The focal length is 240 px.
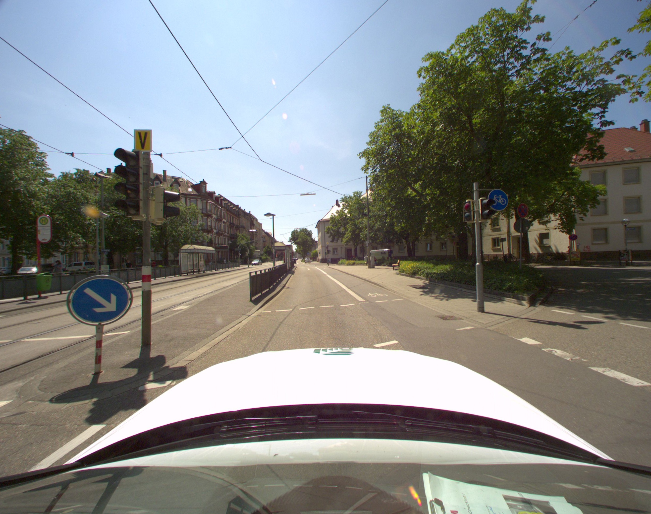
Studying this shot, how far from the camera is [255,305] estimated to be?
772 centimetres

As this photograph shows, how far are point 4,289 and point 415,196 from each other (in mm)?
17378

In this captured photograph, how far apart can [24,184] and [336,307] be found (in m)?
24.8

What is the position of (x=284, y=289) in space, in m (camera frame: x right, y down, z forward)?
(-2.22, 1.63, 11.78)

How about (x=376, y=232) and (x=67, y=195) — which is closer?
(x=67, y=195)

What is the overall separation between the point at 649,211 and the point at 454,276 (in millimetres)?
30489

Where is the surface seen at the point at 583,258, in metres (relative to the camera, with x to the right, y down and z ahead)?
(27.23, 0.31, 26.17)

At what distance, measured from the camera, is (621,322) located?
513 centimetres

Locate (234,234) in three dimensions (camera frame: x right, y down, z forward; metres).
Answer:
(-27.90, -6.05, 71.28)

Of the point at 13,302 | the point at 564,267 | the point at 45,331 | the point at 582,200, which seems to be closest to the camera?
the point at 45,331

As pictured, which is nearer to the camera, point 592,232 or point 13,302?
point 13,302

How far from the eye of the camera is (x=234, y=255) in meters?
77.4

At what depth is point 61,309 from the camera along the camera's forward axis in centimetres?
809

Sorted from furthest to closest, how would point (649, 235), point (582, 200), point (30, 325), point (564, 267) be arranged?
1. point (649, 235)
2. point (582, 200)
3. point (564, 267)
4. point (30, 325)

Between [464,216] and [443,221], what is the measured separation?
754 cm

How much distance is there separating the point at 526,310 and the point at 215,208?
65942 millimetres

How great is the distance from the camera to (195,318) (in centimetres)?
610

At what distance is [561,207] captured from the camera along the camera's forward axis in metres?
22.4

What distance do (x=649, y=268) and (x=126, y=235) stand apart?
156ft

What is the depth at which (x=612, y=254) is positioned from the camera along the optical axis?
1003 inches

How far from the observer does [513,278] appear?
8.95m

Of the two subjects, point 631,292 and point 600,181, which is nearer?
point 631,292

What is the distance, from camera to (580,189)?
2356 centimetres
